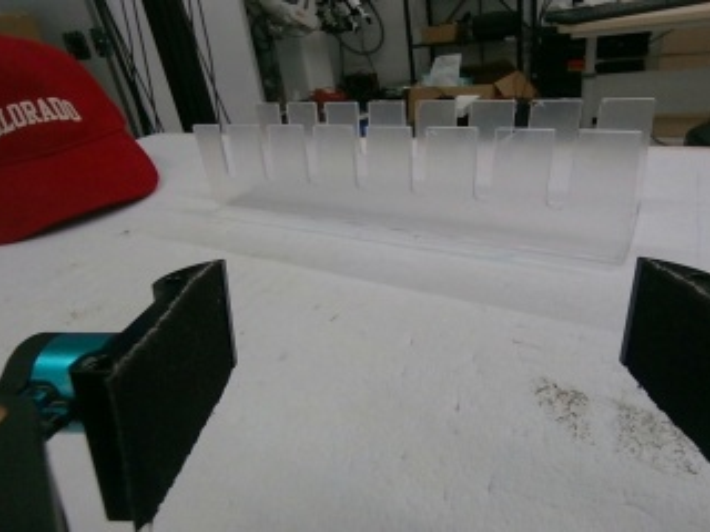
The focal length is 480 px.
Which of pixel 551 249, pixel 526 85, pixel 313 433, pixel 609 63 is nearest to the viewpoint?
pixel 313 433

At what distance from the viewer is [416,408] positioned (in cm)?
17.4

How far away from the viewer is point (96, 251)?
0.350 meters

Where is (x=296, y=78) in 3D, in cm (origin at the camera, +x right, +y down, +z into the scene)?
(-37.5, -120.9, 312.2)

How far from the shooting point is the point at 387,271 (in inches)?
10.32

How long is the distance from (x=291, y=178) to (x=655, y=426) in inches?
9.91

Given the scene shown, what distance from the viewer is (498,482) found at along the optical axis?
0.144 meters

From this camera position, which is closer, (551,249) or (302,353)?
(302,353)

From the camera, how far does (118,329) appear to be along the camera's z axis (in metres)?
0.253

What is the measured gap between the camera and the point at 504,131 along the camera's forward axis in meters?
0.230

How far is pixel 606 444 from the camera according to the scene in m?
0.148

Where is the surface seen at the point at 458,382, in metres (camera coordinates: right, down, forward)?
(0.039, 0.044, 0.182)

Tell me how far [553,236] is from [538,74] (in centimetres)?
280.0

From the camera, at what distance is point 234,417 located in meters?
0.186

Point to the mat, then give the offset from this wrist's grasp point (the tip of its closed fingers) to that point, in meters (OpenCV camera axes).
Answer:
[617,417], offset (0.073, 0.044, 0.044)

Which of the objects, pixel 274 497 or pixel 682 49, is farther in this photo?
pixel 682 49

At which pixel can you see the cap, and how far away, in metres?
[16, 134], 0.420 metres

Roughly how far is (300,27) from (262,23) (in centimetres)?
22.3

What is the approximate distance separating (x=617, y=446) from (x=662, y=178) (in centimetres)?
23.5
